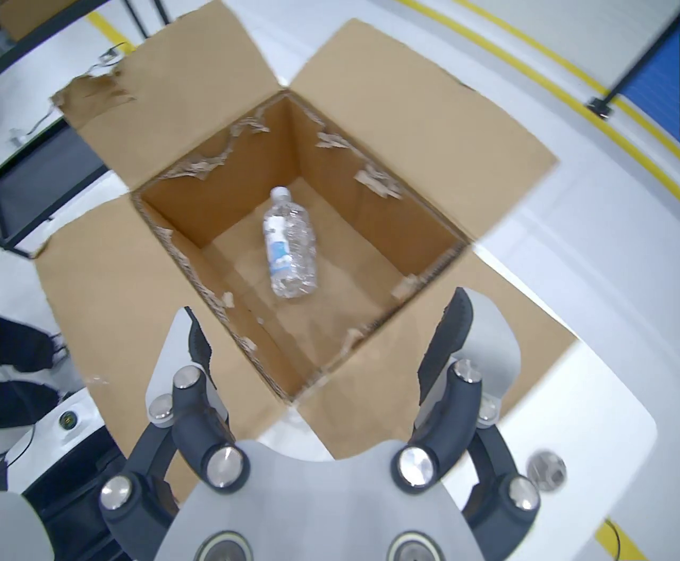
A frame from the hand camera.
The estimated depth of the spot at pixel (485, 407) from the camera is 7.5 cm.
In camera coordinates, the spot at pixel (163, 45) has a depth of 26.8 cm.
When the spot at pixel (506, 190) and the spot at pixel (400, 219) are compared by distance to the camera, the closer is the spot at pixel (506, 190).
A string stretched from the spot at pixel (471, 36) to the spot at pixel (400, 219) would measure 198.8 cm.
